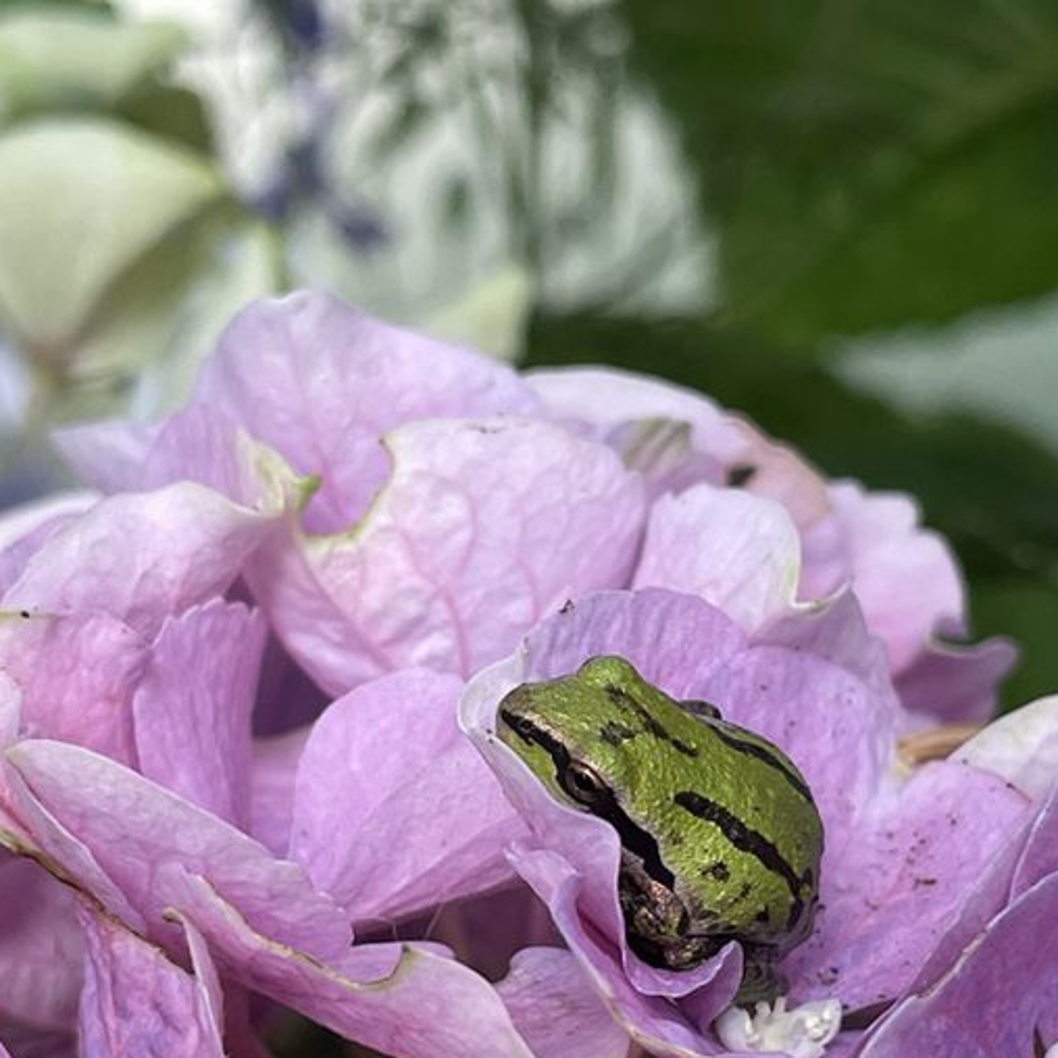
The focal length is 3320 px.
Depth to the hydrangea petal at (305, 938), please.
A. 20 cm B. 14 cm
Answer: A
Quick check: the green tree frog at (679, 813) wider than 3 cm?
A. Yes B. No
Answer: B
